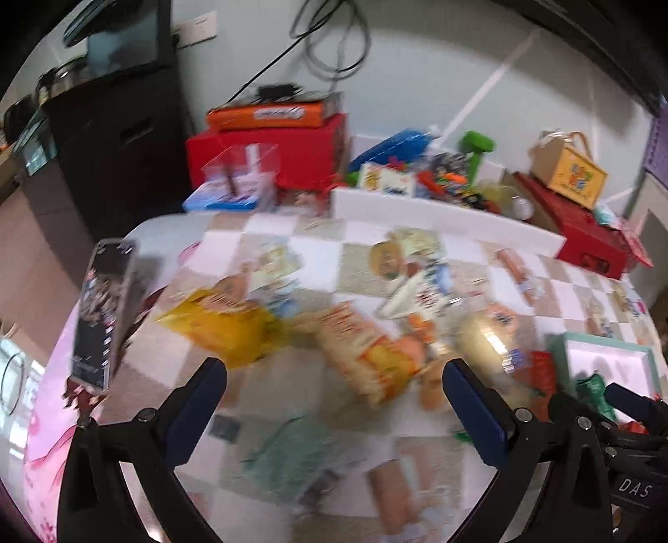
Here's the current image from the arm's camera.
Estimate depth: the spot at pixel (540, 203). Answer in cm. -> 41.0 cm
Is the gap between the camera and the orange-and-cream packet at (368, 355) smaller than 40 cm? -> Yes
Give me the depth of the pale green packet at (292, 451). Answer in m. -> 0.137 m
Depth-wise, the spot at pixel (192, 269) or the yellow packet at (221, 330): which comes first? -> The yellow packet at (221, 330)
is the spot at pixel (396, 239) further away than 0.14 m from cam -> Yes
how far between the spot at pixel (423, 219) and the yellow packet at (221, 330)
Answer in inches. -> 11.6 in
